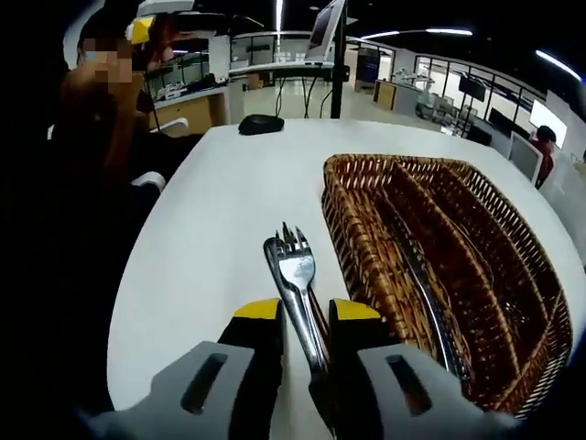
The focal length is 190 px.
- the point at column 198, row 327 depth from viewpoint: 111 millimeters
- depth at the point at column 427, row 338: 99 millimeters
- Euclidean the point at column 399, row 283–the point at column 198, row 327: 163 millimeters
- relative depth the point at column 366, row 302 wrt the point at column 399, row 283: -32 millimeters
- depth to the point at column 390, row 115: 3830 millimeters
